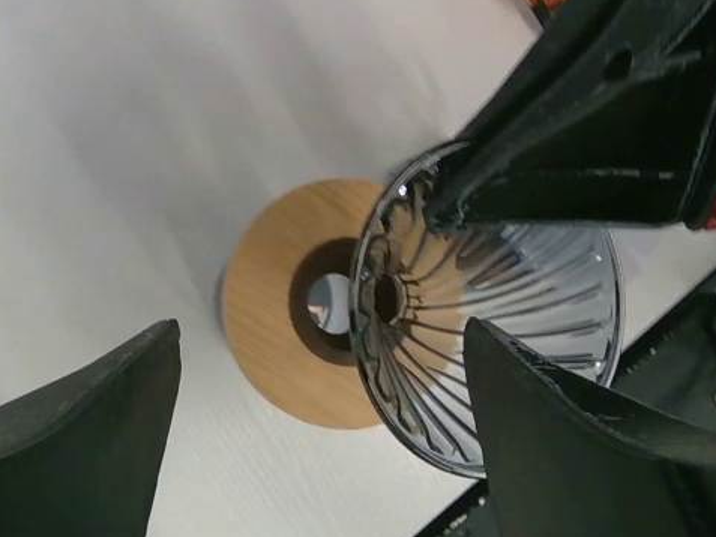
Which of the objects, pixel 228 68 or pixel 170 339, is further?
pixel 228 68

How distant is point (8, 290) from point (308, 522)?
249 millimetres

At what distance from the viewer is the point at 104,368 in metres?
0.11

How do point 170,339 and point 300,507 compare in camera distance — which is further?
point 300,507

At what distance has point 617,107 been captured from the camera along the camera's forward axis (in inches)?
6.63

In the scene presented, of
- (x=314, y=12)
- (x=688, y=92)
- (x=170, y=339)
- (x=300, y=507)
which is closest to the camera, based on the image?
(x=170, y=339)

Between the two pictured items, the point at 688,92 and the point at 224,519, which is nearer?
the point at 688,92

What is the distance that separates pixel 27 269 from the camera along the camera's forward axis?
0.35 m

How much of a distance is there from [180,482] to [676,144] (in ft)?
1.11

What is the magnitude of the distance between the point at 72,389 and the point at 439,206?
13.7 cm

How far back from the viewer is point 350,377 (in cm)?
27.7

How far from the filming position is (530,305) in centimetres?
23.6

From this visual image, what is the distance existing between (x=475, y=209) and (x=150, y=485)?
0.440 ft

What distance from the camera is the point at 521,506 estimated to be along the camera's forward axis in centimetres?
10.8

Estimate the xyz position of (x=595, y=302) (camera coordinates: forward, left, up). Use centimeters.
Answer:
(22.0, -8.7, -1.2)

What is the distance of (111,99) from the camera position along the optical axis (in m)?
0.38

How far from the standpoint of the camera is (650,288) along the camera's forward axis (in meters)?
0.54

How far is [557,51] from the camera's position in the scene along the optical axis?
0.17 m

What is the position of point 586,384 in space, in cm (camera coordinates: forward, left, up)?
(10.2, -3.9, -2.0)

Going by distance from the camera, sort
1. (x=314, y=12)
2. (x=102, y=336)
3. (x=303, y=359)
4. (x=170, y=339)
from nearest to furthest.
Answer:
(x=170, y=339) < (x=303, y=359) < (x=102, y=336) < (x=314, y=12)

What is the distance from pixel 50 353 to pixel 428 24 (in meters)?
0.38

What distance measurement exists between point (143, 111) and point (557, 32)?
0.30 meters

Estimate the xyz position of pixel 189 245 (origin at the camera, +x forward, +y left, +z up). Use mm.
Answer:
(391, 114, 16)
